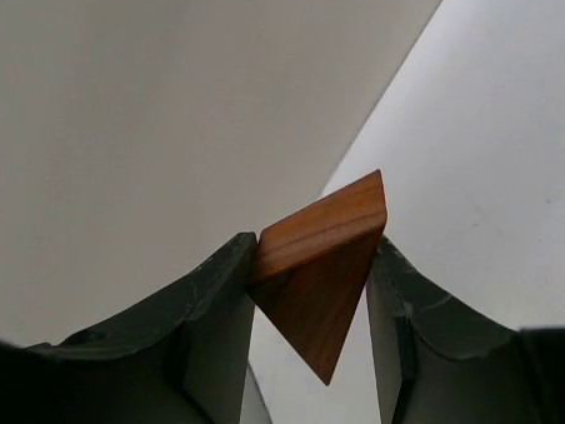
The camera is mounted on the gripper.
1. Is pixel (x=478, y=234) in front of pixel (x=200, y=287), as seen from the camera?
no
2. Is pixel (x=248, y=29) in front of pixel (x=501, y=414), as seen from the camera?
no
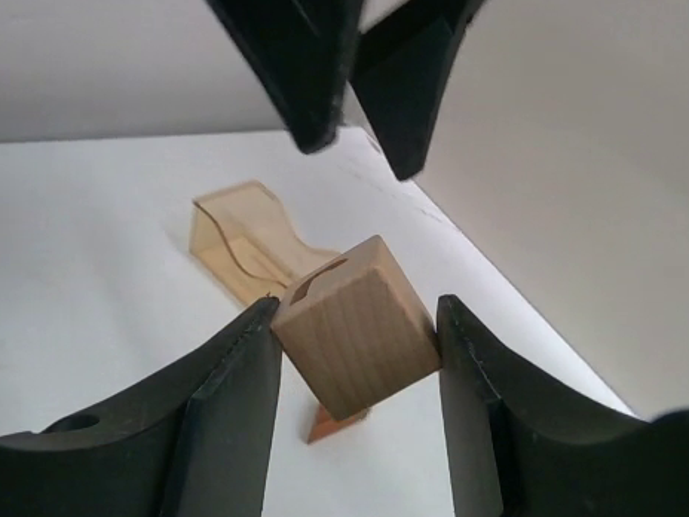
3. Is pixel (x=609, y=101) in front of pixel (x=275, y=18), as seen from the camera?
no
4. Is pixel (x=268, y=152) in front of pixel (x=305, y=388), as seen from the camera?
no
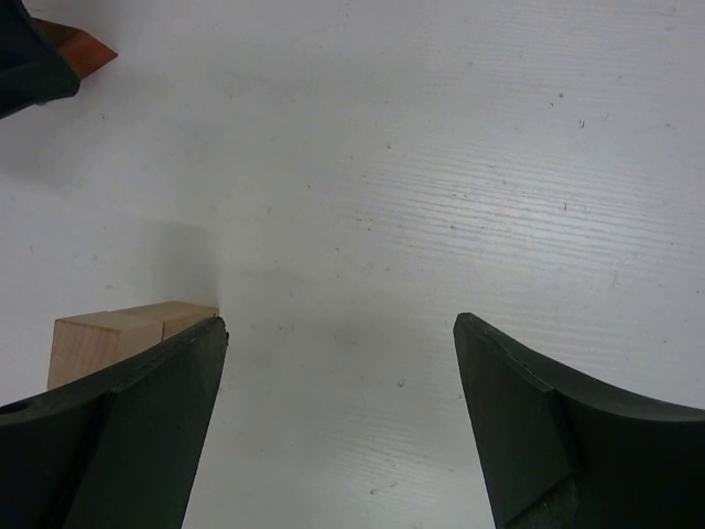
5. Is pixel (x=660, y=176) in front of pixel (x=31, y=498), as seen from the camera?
no
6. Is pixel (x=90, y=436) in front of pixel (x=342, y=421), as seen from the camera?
yes
